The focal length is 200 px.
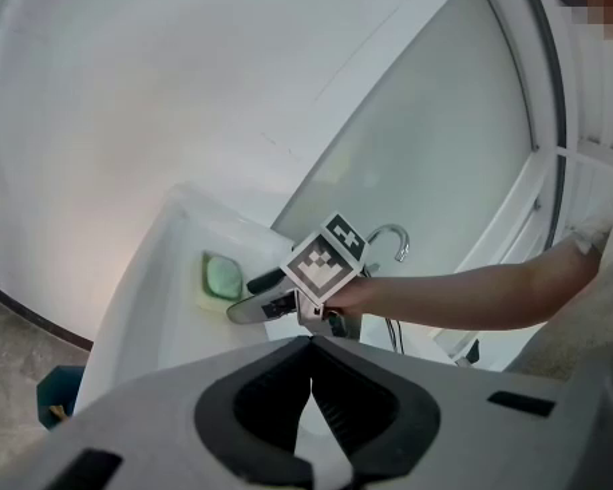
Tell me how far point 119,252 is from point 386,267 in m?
1.09

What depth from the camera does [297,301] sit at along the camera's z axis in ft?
0.76

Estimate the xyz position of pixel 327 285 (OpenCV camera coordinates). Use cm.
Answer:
(2.2, 4.4, 21.5)

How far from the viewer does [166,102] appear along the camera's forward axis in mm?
318

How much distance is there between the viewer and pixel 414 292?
0.754ft

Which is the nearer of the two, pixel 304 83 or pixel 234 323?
pixel 234 323

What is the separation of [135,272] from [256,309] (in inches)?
6.05

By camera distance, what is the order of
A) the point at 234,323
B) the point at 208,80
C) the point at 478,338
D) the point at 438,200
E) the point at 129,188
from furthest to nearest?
the point at 478,338 > the point at 438,200 > the point at 129,188 > the point at 208,80 > the point at 234,323

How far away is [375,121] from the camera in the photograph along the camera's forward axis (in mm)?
622

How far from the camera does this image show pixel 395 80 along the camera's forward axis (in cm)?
56.5

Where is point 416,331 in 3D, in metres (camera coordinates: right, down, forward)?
(0.468, 0.371, 0.761)

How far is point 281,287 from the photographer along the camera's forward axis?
24.1cm

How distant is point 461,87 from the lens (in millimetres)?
636

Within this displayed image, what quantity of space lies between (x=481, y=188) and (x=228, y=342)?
4.956ft

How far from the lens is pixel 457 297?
208mm

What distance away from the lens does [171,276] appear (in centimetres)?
25.8

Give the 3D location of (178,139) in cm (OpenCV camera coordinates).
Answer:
(-27.8, -22.6, 36.4)

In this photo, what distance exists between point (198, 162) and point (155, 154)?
0.327 ft

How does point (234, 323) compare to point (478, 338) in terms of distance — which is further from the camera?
point (478, 338)

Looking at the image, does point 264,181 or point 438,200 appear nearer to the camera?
point 264,181

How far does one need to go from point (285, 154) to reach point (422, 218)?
0.80 m

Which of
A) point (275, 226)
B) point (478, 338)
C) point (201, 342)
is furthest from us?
point (478, 338)

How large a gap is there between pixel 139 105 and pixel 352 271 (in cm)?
52.0
